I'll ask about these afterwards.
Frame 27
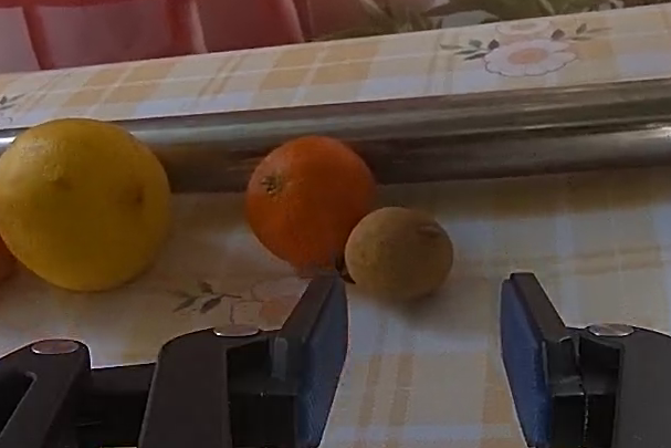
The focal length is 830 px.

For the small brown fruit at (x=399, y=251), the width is 2.9 cm.
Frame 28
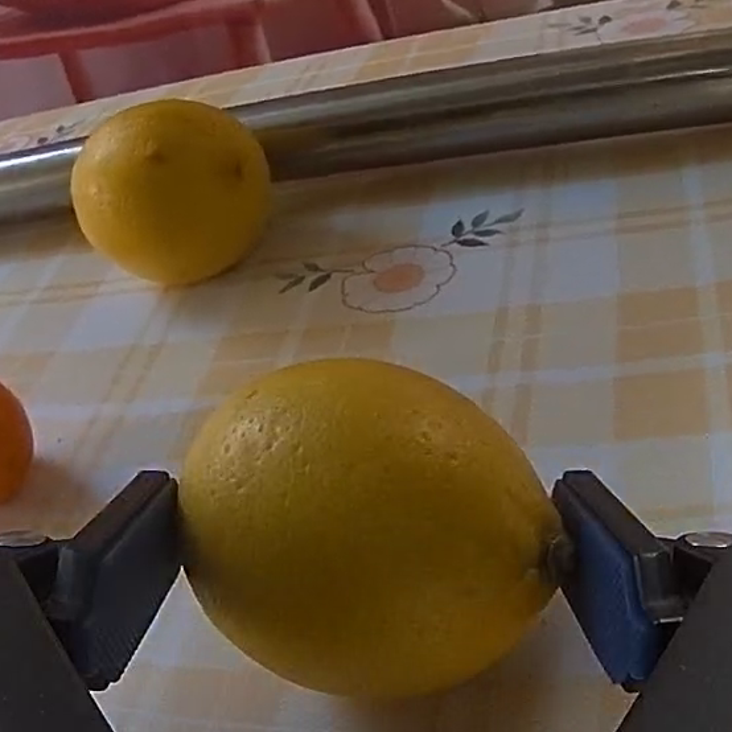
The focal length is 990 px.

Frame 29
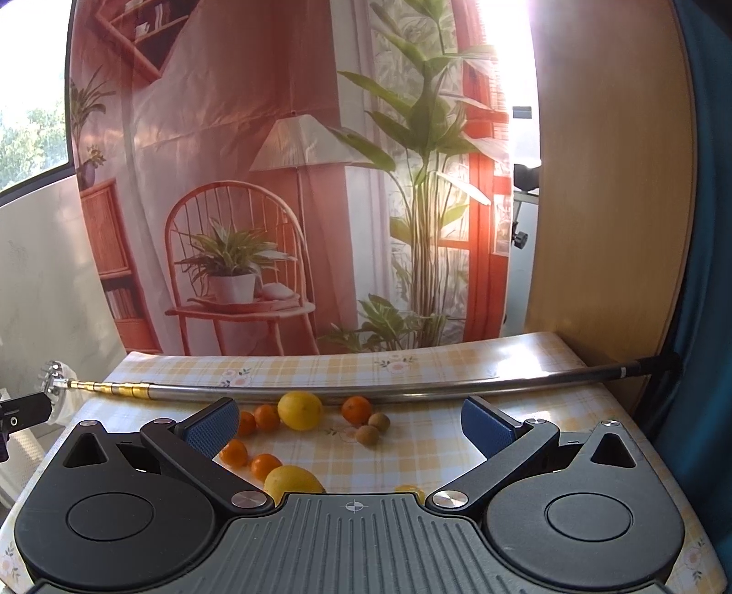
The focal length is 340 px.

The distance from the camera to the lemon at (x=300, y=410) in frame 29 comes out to 42.7 cm.
